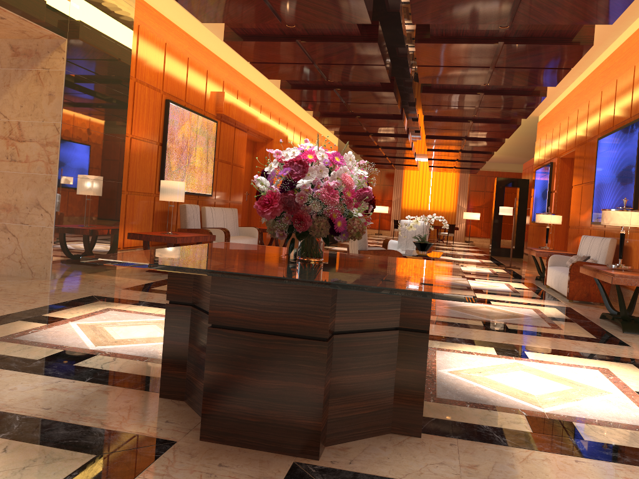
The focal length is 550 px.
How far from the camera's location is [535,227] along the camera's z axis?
14796 millimetres

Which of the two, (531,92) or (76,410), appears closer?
(76,410)

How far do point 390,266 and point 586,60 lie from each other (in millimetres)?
9244

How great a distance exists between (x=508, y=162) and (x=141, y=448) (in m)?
27.9

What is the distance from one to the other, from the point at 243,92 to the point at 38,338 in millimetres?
9062

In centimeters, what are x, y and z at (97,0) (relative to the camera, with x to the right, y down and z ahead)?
(-271, -264, 673)

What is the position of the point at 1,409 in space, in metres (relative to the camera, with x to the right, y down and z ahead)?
(-1.45, 0.87, 2.52)

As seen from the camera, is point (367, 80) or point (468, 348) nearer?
point (468, 348)

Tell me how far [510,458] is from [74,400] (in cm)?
205

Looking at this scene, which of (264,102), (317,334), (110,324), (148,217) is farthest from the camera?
(264,102)

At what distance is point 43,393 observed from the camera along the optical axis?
108 inches

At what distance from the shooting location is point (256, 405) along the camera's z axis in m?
2.29

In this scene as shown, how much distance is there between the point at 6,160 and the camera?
642 cm

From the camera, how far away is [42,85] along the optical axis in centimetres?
633

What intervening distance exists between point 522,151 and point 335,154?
887 inches

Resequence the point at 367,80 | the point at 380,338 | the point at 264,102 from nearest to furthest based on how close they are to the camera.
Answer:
the point at 380,338
the point at 367,80
the point at 264,102

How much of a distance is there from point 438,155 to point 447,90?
9793 mm

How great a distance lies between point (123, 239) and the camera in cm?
784

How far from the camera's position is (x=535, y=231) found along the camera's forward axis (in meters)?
14.7

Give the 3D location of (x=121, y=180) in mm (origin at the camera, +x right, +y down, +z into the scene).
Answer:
(-2699, -504, 7556)

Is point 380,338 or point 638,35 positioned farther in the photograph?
point 638,35

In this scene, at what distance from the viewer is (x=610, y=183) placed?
8.46 metres

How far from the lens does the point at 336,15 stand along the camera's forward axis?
6385 millimetres
